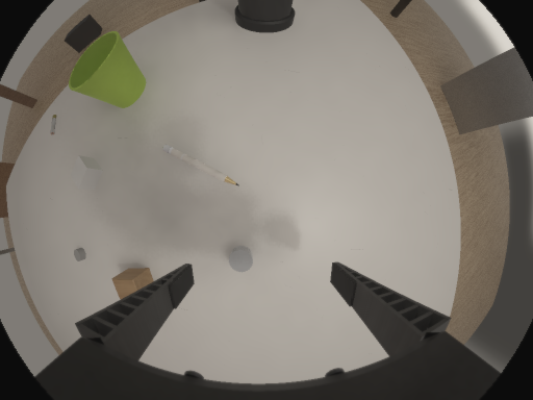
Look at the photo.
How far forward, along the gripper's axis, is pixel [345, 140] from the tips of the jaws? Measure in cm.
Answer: 6.6 cm
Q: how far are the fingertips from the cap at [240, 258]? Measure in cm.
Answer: 5.1 cm
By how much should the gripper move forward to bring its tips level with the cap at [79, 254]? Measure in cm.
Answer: 4.2 cm
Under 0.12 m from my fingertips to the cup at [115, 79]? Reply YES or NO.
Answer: NO
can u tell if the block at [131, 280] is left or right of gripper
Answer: left
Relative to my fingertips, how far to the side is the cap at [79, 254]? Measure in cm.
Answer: 27.9 cm to the left
